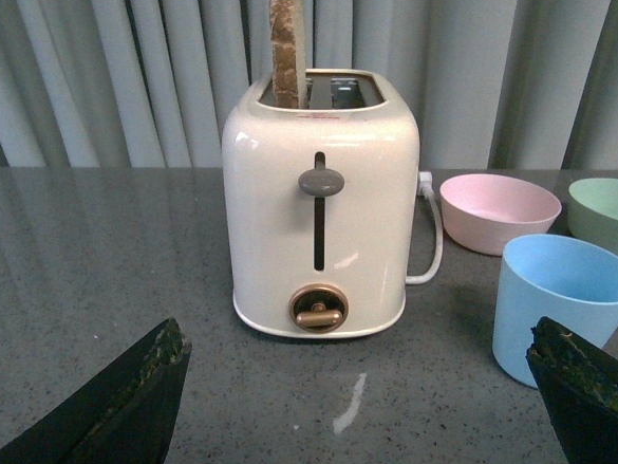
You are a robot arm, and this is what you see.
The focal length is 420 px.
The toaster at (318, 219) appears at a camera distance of 25cm.
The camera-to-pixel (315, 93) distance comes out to 35cm.
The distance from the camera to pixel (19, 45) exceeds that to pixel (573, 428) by 48cm.
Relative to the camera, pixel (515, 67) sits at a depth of 58cm.
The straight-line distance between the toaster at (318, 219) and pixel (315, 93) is 15cm.
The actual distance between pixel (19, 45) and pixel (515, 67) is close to 67cm.
